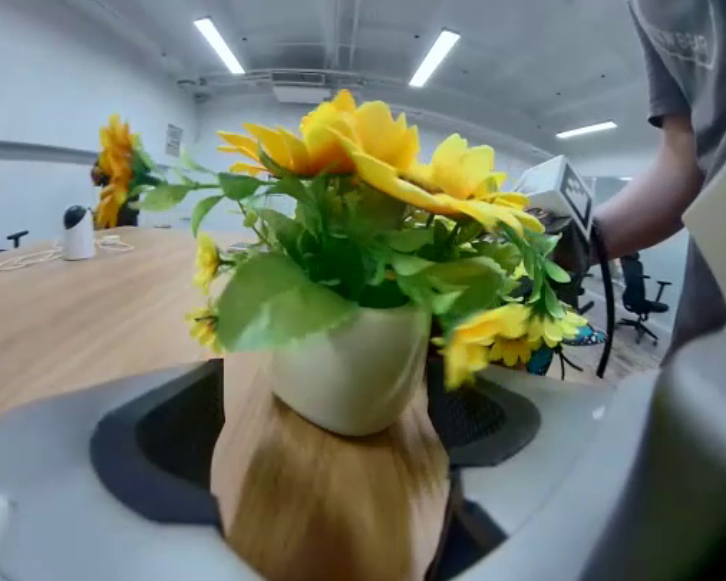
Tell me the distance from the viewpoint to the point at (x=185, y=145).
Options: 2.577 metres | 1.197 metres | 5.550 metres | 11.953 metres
2.577 metres
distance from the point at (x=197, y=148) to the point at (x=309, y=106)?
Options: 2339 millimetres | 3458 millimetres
2339 millimetres
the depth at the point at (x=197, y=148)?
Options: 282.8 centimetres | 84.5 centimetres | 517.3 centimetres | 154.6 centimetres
282.8 centimetres
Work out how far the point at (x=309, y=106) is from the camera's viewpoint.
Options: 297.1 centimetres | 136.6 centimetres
297.1 centimetres
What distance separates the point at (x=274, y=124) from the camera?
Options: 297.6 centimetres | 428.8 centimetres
297.6 centimetres
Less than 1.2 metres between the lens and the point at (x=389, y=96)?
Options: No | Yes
No
